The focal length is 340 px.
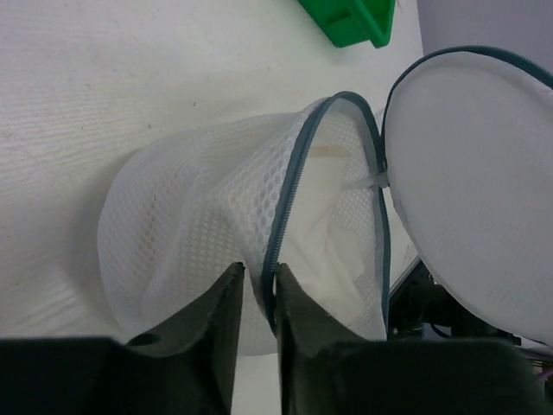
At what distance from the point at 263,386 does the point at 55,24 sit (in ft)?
1.06

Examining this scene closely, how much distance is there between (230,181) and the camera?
0.14m

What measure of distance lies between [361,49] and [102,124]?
37.8 centimetres

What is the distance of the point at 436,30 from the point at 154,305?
72.4cm

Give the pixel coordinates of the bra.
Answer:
(327, 242)

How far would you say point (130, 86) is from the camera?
229 millimetres

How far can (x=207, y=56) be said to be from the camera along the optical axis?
0.28m

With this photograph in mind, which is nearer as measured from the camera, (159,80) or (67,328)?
(67,328)

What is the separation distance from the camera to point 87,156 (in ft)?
0.68

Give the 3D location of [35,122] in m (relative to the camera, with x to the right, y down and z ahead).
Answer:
(-0.140, -0.050, 0.189)

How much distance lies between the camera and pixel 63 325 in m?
0.20

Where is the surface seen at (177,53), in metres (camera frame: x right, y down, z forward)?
(-0.080, -0.120, 0.256)

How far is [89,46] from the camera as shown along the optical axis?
8.26 inches

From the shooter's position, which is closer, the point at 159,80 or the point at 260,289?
the point at 260,289

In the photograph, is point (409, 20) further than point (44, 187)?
Yes

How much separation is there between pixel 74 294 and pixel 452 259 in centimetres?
23.6

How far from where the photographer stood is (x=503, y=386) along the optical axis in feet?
0.10

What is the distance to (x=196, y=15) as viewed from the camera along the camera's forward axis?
269 millimetres
